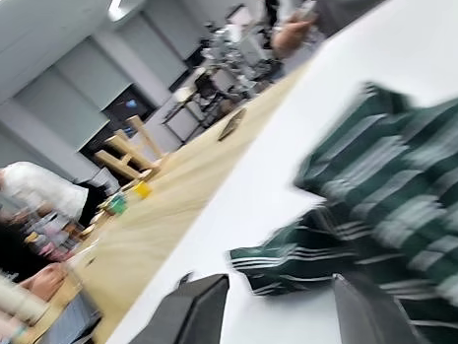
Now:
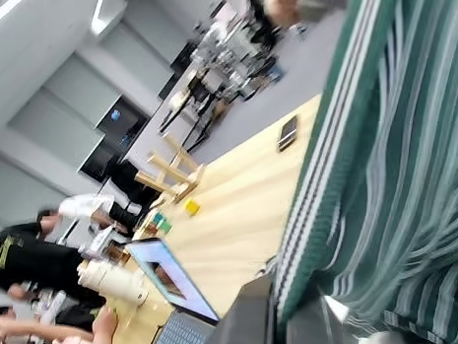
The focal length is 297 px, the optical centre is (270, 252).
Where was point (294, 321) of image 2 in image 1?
on the gripper
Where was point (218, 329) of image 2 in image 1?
on the gripper
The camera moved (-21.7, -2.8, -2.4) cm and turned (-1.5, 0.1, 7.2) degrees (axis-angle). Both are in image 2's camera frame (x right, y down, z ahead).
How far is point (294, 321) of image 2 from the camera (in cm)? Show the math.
Match in image 1: it moves with the camera, so can't triangulate
Estimated depth ≈ 7.0 cm
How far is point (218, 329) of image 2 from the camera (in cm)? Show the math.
Match in image 1: it moves with the camera, so can't triangulate
Estimated depth ≈ 7.0 cm
